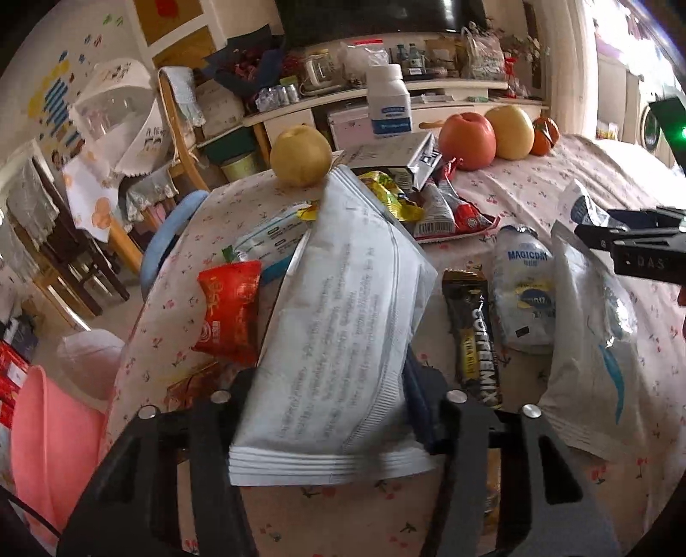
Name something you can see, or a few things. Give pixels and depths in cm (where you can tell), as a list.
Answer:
- red packet [229, 312]: 16.8 cm
- black COFFEEMIX stick [473, 342]: 12.4 cm
- blue swoosh [614, 378]
- large white printed pouch [343, 309]: 9.0 cm
- cherry-print tablecloth [514, 193]: 22.6 cm
- pink bin [56, 446]

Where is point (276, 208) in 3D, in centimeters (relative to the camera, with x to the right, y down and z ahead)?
(-7.3, -8.3, 29.3)

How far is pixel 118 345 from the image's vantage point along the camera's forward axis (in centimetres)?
20.8

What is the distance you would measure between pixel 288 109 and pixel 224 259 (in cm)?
110.8

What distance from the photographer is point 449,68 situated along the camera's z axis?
3.334ft

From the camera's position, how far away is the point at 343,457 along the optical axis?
75mm

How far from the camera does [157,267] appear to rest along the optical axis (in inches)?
11.23

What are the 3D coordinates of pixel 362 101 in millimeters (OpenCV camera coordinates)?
(116, -895, 1099)

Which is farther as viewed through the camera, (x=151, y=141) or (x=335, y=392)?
(x=151, y=141)

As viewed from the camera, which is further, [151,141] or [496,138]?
[151,141]

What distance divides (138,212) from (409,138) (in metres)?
1.442

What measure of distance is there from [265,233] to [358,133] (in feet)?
3.754

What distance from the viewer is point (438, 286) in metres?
0.171

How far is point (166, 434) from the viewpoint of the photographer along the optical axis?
5.6cm

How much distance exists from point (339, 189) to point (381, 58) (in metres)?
1.277

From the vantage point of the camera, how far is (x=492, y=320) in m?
0.138

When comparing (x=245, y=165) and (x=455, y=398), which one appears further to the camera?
(x=245, y=165)

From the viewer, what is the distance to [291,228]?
21.4cm
